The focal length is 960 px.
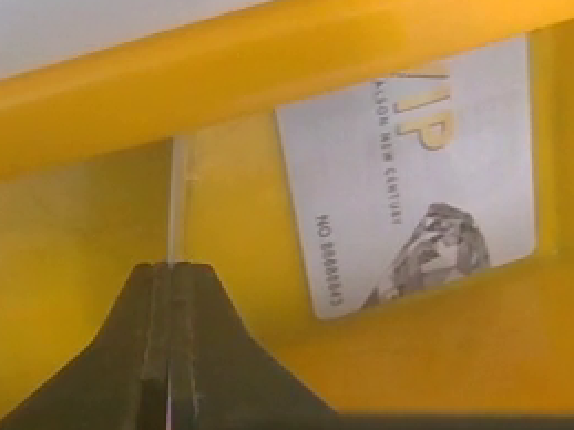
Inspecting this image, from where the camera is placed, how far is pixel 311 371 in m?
0.217

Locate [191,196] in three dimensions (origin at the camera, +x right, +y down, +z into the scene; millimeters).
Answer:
(-20, -4, 196)

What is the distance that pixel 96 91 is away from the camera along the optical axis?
9.8 cm

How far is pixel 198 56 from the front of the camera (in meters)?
0.099

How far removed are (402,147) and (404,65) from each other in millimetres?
98

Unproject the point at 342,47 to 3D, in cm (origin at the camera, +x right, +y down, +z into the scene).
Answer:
(0.6, -1.8, 10.4)

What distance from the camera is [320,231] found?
0.687ft

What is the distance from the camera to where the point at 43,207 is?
0.614ft

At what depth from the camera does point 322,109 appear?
0.636ft

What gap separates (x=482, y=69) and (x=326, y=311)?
6.4cm

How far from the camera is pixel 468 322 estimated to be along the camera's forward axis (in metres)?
0.220

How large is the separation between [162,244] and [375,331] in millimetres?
54

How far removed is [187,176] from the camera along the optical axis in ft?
0.633

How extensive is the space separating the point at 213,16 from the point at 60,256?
105mm

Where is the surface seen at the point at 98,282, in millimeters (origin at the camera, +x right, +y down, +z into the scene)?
(-40, 14, 199)

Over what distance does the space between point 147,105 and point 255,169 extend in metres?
0.097

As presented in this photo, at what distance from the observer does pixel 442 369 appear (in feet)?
0.694
